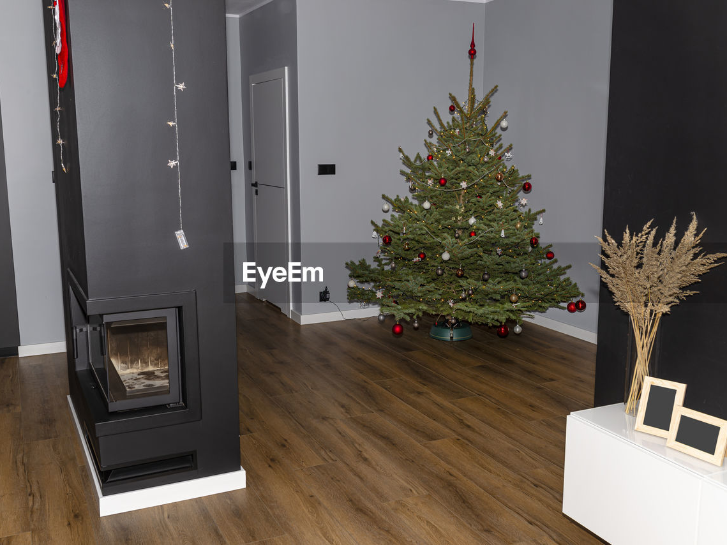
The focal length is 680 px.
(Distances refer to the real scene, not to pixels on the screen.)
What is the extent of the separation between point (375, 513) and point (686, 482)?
3.80 feet

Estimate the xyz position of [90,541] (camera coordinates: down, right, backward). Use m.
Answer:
(0.97, -0.99, -2.45)

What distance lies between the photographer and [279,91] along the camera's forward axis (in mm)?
5558

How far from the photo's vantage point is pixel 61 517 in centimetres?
261

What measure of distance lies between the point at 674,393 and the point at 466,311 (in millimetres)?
2493

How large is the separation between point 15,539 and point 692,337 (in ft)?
8.28

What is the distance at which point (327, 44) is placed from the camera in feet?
17.4

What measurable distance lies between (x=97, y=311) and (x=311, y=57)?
3377 millimetres

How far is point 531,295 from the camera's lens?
15.2 ft

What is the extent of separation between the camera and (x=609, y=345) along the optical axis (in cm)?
279

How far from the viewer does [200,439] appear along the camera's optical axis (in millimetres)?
2761

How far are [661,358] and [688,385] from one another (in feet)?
0.47

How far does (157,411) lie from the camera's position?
105 inches

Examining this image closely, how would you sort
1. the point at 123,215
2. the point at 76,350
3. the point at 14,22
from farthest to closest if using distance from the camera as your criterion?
the point at 14,22
the point at 76,350
the point at 123,215

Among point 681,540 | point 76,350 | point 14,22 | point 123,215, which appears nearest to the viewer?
point 681,540

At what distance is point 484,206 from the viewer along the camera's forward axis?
4604 millimetres

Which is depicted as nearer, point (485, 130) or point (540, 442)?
point (540, 442)

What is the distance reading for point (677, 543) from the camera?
2.05 metres

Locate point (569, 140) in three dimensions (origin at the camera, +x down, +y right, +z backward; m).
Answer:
(-0.96, 1.50, -5.03)

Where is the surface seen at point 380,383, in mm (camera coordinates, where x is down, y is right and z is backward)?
(672, 100, -4129)

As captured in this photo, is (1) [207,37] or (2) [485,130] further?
(2) [485,130]

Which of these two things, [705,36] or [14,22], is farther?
[14,22]

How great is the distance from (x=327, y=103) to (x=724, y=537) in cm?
425
